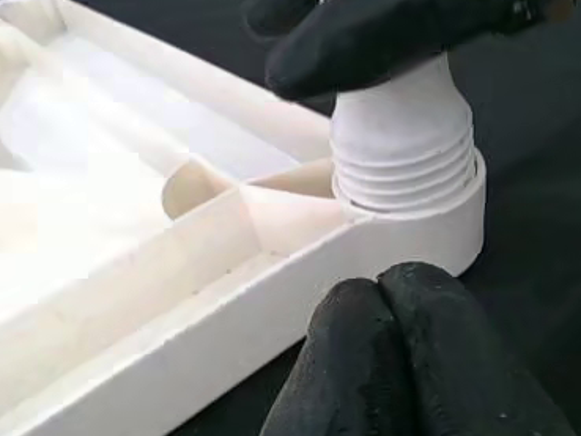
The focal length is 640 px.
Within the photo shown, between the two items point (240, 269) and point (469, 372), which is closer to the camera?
point (469, 372)

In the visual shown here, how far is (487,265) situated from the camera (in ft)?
0.80

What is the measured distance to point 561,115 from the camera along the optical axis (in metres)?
0.32

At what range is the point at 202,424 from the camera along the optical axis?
206 mm

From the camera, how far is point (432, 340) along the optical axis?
0.07 m

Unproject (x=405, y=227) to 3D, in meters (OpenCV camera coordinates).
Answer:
(0.038, 0.003, 0.211)

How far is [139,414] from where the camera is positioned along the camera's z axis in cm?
19.3

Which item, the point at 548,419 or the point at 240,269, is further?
the point at 240,269

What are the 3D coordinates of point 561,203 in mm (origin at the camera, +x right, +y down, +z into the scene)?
(113, -6, 262)

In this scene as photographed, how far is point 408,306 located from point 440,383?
0.02 meters

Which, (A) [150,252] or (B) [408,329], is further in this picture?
(A) [150,252]

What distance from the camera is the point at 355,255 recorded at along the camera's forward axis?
8.35 inches

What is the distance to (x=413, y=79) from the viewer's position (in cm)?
18.8

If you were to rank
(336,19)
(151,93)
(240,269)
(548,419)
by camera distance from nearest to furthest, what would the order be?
(548,419) → (336,19) → (240,269) → (151,93)

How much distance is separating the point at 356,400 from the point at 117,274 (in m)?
0.17

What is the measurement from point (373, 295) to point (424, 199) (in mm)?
128

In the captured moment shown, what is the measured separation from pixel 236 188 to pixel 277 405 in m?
0.18

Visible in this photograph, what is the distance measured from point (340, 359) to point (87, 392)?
0.13 meters

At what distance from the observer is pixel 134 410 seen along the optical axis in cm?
19.1

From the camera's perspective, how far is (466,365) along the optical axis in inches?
2.64

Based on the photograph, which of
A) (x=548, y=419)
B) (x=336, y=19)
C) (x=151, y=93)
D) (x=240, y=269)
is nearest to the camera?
(x=548, y=419)

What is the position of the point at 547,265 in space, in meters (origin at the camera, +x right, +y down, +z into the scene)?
(0.096, 0.018, 0.234)
